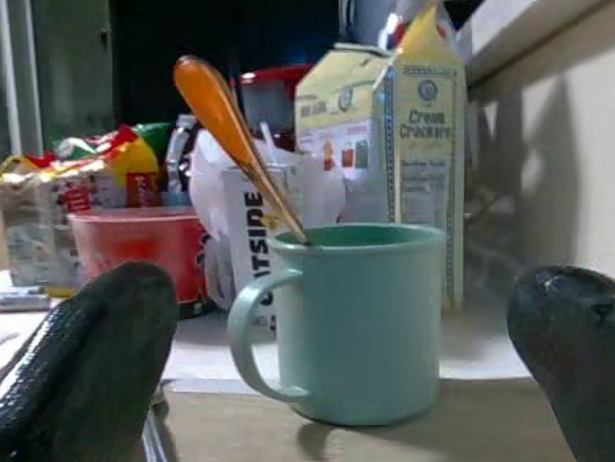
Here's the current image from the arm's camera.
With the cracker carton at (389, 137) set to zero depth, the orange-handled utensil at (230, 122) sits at -188 mm.
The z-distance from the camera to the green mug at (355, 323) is 216 mm.
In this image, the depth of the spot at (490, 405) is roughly 243 mm.
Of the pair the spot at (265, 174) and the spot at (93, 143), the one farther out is the spot at (93, 143).
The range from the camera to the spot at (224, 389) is 267 mm.
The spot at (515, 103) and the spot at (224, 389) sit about 333 mm from each other.
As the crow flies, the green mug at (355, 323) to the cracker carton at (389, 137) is 187 mm.
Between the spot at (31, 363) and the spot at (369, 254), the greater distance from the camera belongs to the spot at (369, 254).
